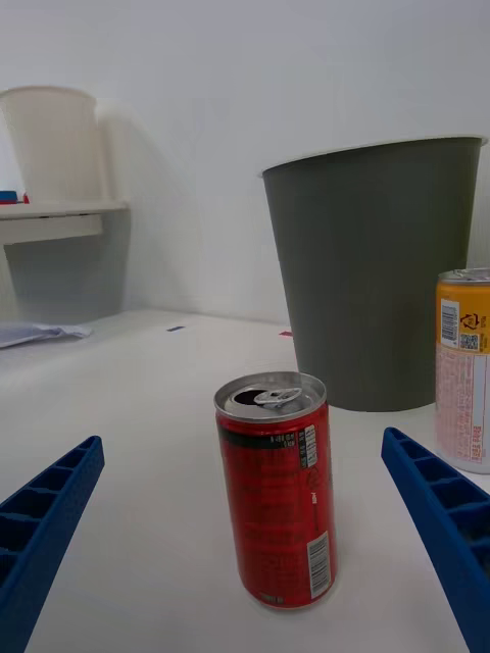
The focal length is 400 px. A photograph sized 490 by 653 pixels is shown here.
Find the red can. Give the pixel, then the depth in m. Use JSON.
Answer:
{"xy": [278, 491], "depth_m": 0.168}

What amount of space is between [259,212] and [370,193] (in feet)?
1.348

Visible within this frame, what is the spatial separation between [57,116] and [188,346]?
599 mm

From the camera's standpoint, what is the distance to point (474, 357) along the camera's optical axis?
0.814 feet

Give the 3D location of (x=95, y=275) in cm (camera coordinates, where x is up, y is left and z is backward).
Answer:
(14.7, 42.2, -113.8)

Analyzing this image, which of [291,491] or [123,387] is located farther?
[123,387]

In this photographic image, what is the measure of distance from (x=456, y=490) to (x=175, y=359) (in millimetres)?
498

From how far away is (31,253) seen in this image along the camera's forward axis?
128.4cm

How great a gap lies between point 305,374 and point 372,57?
477mm

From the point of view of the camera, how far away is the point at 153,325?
2.672ft

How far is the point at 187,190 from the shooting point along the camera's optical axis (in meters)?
0.807

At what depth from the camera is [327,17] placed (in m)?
0.518

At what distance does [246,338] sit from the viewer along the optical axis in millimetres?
647

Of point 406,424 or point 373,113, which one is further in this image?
point 373,113

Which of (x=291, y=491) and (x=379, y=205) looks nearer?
(x=291, y=491)

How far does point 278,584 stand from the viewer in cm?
18.0

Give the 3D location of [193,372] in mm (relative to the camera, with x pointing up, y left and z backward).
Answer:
(-59, 65, -523)

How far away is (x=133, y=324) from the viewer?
0.847 meters
